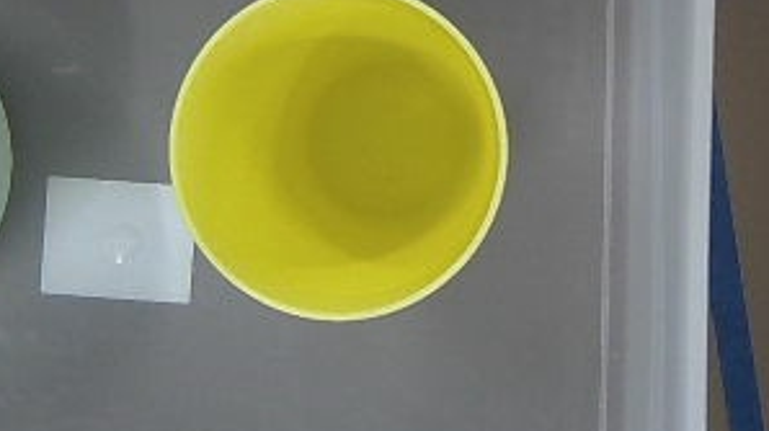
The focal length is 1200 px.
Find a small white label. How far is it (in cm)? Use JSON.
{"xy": [119, 238], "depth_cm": 35.7}
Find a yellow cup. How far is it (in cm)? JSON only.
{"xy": [336, 148], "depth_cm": 34.8}
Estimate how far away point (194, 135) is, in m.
0.28
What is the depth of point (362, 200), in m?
0.35
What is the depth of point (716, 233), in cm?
35.0
